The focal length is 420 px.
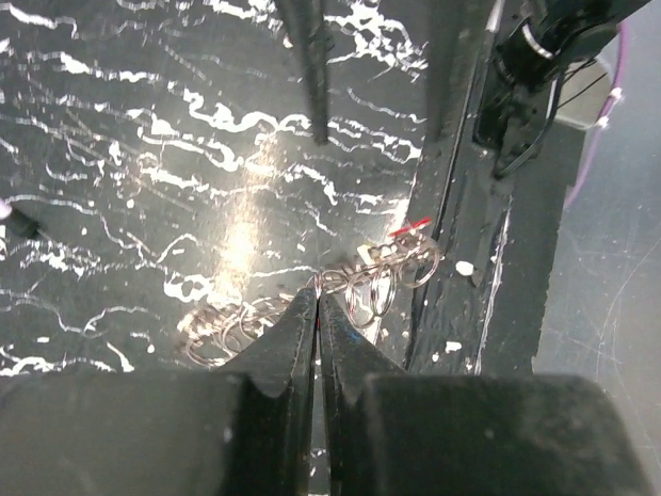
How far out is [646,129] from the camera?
0.452 metres

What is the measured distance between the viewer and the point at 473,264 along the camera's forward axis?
413mm

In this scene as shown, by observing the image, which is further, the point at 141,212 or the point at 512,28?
the point at 512,28

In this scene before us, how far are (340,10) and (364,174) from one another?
182mm

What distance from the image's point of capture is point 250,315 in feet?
1.256

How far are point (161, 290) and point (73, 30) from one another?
0.916 feet

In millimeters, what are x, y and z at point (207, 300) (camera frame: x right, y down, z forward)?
(-113, 48, 382)

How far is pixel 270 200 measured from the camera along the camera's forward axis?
1.318 ft

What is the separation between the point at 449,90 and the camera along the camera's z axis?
116mm

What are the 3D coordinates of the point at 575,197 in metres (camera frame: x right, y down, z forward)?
(0.252, -0.052, 0.432)

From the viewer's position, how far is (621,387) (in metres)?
0.405

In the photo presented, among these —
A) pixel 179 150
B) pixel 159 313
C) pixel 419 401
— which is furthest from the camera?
pixel 179 150

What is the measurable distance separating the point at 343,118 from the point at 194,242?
0.191m

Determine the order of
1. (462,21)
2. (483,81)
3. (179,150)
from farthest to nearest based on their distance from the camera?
(483,81) > (179,150) > (462,21)

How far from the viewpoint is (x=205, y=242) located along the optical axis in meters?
0.390

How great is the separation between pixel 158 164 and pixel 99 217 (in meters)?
0.073

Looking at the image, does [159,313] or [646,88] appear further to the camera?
[646,88]

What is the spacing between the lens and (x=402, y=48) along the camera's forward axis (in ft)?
1.443

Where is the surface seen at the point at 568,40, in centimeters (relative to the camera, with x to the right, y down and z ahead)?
(19.8, -17.3, 34.7)

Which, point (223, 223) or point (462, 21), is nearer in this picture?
point (462, 21)

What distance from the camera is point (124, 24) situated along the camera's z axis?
0.416 meters

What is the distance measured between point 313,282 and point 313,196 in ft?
0.272

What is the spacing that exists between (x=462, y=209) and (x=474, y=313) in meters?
0.103
